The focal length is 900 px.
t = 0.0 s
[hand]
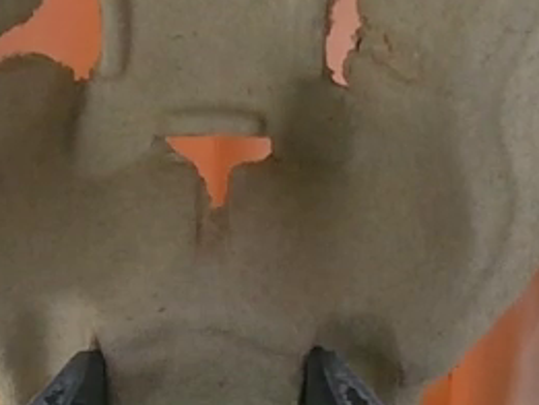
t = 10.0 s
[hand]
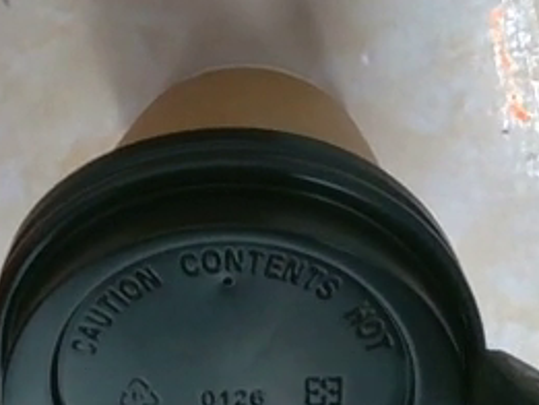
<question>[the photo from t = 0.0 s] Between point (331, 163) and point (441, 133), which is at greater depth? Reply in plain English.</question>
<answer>Of the pair point (331, 163) and point (441, 133), the one farther out is point (331, 163).</answer>
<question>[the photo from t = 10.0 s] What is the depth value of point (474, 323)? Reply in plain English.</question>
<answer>The range from the camera to point (474, 323) is 14.3 centimetres.</answer>
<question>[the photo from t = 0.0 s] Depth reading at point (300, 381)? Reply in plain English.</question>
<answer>Point (300, 381) is at a depth of 14.3 centimetres.</answer>
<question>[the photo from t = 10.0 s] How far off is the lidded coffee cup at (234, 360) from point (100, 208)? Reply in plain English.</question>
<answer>The actual distance between point (100, 208) and the lidded coffee cup at (234, 360) is close to 3.2 centimetres.</answer>
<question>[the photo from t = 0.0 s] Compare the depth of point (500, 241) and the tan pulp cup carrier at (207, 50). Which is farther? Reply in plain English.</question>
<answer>Between point (500, 241) and the tan pulp cup carrier at (207, 50), the object deeper in the scene is the tan pulp cup carrier at (207, 50).</answer>
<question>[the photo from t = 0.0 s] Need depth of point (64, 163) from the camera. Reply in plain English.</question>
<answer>Point (64, 163) has a depth from the camera of 14.9 centimetres.</answer>
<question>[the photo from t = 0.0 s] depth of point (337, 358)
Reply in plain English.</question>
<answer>Measured from the camera, point (337, 358) is 13.5 centimetres away.</answer>
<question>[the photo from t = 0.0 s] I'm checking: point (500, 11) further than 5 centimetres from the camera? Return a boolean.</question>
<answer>true</answer>
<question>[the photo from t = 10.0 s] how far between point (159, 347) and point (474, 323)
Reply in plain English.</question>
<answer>distance from point (159, 347) to point (474, 323) is roughly 5.0 centimetres</answer>
